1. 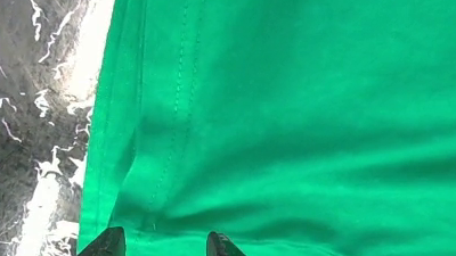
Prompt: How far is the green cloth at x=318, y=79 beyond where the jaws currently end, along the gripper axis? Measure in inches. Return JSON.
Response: {"estimate_in": 2.2}

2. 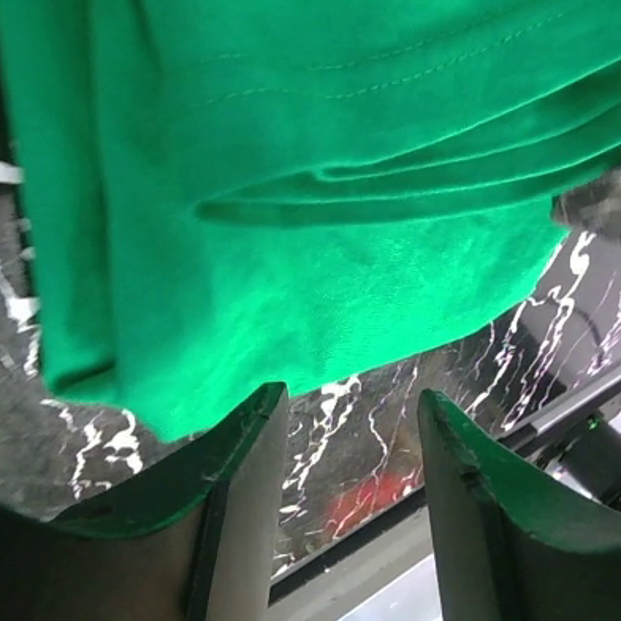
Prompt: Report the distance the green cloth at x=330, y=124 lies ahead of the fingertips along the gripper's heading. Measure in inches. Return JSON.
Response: {"estimate_in": 0.9}

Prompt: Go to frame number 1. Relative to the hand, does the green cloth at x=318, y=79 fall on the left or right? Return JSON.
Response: {"estimate": "right"}

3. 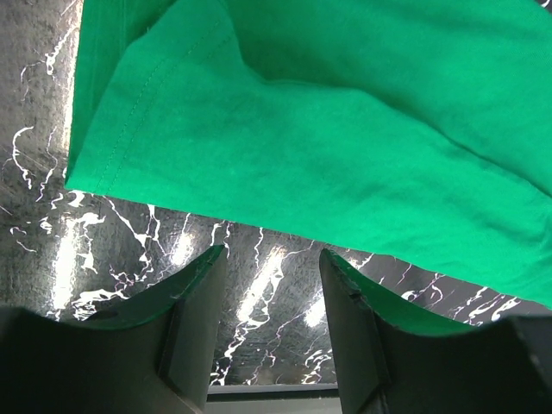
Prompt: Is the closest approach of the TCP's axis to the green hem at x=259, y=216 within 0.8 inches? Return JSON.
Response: {"estimate": false}

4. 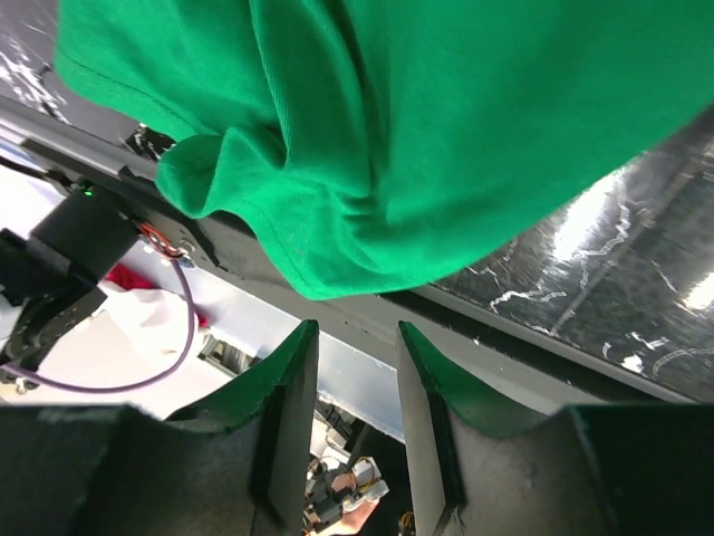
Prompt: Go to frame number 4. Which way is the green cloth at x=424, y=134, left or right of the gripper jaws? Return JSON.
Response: {"estimate": "right"}

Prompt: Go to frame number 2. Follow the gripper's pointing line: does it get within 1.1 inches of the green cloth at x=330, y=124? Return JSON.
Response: {"estimate": false}

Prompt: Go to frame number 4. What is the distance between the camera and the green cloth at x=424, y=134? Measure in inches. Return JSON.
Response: {"estimate_in": 4.4}

